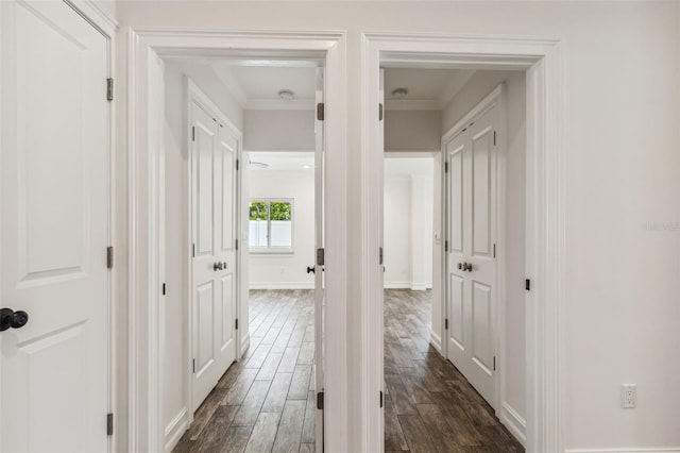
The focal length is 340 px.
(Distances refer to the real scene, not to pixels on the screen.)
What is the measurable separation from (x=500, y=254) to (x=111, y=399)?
89.9 inches

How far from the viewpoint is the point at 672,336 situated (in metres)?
1.72

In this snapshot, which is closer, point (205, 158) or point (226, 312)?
point (205, 158)

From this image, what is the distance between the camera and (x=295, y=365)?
3127 millimetres

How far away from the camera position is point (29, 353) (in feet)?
3.81

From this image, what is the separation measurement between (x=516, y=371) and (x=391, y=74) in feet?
7.98

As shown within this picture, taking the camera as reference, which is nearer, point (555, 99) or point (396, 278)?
point (555, 99)

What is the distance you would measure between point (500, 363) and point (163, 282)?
6.90 ft

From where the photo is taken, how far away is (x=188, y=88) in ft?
7.04

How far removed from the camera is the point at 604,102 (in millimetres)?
1705

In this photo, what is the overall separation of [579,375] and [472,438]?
2.43 feet

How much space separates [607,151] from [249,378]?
2878mm

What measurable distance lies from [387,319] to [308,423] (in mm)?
2827

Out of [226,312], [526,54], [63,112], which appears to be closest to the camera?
[63,112]

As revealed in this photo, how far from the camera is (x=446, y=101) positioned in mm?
3375

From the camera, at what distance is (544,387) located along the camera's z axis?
1.67 meters

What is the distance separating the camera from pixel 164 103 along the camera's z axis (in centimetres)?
174

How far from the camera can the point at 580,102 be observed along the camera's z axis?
1.70m

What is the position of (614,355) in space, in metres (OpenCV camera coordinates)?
(1.37, 0.64, 1.71)

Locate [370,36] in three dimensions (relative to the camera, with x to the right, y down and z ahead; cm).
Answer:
(14, -90, 163)

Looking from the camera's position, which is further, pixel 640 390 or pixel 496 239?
pixel 496 239

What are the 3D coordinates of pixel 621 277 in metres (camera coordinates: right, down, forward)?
(1.40, 0.25, 1.71)

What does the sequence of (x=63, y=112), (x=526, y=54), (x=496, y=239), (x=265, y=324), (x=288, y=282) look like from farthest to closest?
1. (x=288, y=282)
2. (x=265, y=324)
3. (x=496, y=239)
4. (x=526, y=54)
5. (x=63, y=112)
